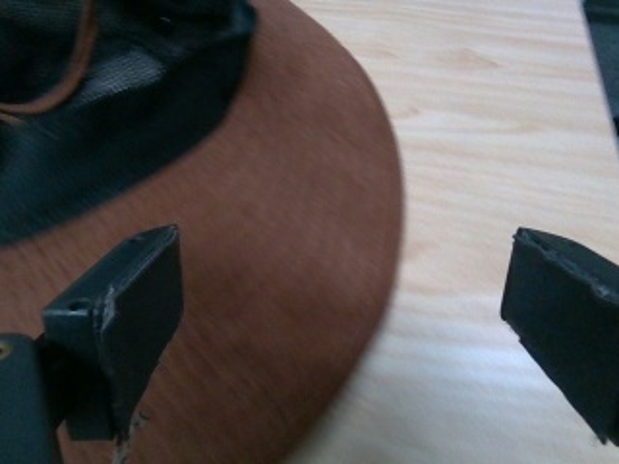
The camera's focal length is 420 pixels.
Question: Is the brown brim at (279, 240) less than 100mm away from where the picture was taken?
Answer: No.

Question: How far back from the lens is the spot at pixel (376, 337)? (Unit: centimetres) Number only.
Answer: 16.4

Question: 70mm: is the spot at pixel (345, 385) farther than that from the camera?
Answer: Yes.

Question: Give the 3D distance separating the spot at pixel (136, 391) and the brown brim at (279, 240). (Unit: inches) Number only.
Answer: 3.9

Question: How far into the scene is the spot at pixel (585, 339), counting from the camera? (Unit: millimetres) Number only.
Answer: 73

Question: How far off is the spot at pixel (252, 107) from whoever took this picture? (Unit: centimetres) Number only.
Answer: 19.4

